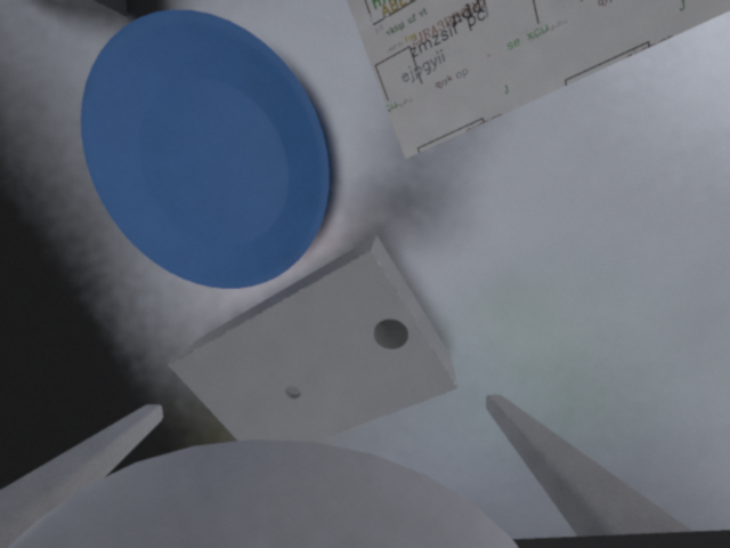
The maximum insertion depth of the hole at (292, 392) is 0.4 centimetres.
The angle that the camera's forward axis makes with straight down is 22°.
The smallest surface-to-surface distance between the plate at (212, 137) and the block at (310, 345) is 1.0 centimetres.
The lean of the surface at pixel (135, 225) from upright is 66°.
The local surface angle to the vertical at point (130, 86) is 68°.
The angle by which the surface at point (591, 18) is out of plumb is 90°.
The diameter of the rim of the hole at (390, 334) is 1.9 centimetres.
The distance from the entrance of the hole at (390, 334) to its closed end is 2.1 centimetres.
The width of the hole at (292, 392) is 1.0 centimetres.
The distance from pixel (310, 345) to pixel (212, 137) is 12.3 centimetres.
